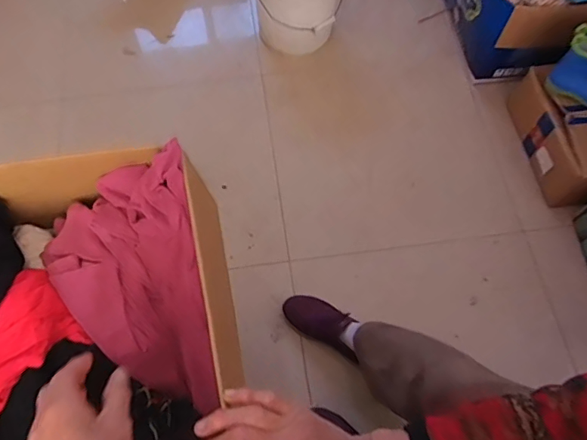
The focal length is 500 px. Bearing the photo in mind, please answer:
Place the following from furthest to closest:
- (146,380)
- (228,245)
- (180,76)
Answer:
(180,76), (228,245), (146,380)

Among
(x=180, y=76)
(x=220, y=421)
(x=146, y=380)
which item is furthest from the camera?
(x=180, y=76)

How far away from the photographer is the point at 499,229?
1237 millimetres

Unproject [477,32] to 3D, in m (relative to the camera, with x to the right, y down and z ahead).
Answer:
(0.474, -0.483, 1.303)

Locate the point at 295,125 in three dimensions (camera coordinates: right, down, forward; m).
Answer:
(0.005, -0.252, 1.322)

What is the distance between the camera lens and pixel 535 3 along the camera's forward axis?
1.166 metres

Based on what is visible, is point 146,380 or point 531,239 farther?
point 531,239

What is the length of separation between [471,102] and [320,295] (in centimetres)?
66.8

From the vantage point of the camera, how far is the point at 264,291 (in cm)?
113.7

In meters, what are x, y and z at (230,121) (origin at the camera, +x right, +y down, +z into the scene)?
(-0.168, -0.258, 1.297)

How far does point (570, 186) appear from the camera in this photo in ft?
3.823

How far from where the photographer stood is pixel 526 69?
1.228 metres

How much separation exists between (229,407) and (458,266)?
863 millimetres

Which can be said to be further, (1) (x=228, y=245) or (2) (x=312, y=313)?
(1) (x=228, y=245)

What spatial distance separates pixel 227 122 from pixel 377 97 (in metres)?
0.417

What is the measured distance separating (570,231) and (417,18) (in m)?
0.744

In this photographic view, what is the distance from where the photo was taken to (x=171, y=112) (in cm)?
128.6

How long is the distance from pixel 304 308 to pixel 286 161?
15.62 inches

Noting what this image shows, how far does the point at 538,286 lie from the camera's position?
1.163 m

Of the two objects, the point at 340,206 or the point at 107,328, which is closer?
the point at 107,328

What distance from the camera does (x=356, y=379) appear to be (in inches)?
43.45

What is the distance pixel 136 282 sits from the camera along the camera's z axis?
0.518 m

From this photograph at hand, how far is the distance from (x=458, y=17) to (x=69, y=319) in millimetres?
1286
